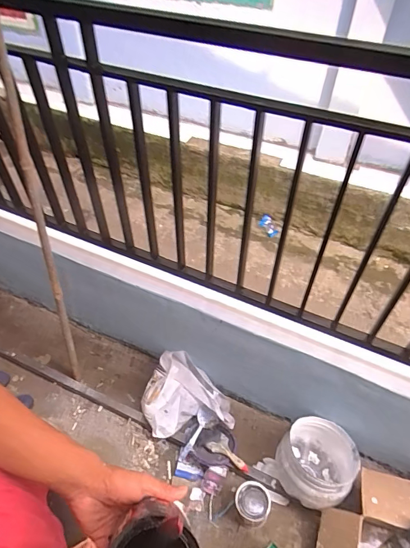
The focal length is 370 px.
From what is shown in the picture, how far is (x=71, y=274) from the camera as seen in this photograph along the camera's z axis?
4.804ft

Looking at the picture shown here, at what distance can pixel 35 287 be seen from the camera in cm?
174.6

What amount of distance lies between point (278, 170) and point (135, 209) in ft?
3.449

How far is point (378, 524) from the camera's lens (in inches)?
47.00

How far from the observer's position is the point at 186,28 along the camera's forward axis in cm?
72.9

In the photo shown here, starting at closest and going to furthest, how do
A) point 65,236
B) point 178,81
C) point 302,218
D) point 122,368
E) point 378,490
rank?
point 178,81 < point 378,490 < point 65,236 < point 122,368 < point 302,218

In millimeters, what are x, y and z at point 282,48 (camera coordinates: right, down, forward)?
(131, -382, 632)

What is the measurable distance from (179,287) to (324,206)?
1258 millimetres

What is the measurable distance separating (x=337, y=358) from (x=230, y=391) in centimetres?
52.1

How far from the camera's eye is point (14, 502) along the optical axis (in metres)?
0.444

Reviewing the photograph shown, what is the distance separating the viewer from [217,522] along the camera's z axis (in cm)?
123.2

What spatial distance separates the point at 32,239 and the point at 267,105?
1.113 metres

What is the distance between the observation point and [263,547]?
3.758 ft

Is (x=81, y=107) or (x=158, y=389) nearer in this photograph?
(x=81, y=107)

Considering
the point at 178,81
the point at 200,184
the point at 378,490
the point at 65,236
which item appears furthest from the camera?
the point at 200,184

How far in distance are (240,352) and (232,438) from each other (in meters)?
0.366

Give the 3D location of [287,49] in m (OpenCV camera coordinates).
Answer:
(0.139, -0.376, 0.627)

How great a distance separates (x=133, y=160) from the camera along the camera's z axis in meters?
2.709

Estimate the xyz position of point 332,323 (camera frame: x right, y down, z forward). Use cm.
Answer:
(36.0, 13.9, 105.4)

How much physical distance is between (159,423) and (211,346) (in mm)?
346

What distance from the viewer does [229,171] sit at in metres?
2.407

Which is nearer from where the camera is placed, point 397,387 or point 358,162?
point 397,387
